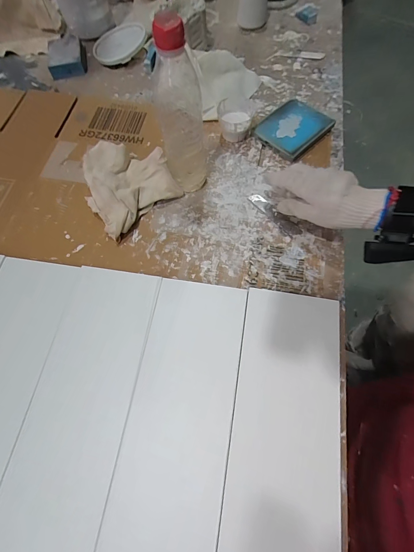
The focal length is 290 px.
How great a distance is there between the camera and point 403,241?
14.12 inches

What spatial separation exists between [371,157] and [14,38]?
5.472 ft

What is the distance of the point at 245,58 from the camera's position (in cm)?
61.4

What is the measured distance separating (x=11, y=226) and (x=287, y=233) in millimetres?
435

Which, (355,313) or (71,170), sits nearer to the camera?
(71,170)

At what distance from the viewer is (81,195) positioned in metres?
0.476

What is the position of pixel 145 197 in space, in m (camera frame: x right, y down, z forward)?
(-0.099, -0.126, 0.457)

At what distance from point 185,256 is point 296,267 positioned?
0.164 metres

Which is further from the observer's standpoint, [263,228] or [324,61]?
[324,61]

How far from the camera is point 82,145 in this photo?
0.523m

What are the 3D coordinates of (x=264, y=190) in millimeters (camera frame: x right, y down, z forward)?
(94, -140, 470)

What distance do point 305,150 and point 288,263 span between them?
219 mm

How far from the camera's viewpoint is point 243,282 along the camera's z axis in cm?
41.0

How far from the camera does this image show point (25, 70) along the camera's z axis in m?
0.625

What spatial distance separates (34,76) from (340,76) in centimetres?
64.2

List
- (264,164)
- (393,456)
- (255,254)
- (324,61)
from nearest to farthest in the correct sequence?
(393,456), (255,254), (264,164), (324,61)

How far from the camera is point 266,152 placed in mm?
505

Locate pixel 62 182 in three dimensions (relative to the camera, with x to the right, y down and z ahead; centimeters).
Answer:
(-24.7, -16.0, 48.9)

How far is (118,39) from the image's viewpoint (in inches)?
24.67

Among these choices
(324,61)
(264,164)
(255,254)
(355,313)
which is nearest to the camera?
(255,254)

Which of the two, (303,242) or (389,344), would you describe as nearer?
(303,242)

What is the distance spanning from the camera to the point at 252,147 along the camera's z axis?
50.8cm

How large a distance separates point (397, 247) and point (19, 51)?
87.3cm
